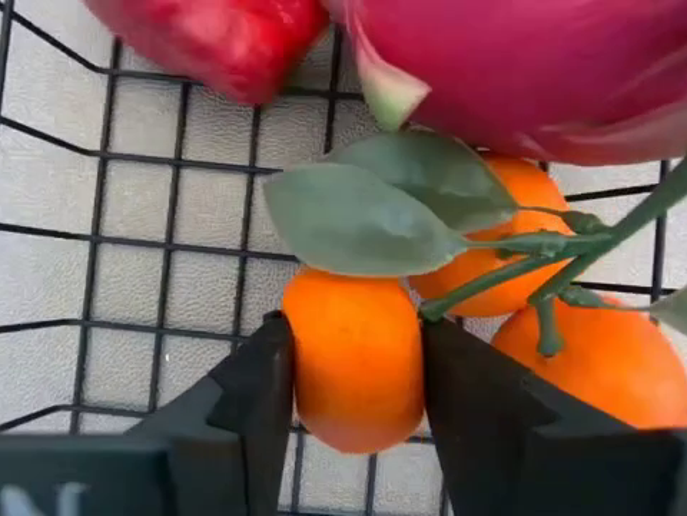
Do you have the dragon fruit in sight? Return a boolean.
true
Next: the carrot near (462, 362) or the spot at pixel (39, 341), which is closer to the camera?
not in frame
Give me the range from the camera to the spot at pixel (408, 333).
3.6 in
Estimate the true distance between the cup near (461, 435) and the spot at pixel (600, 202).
not visible
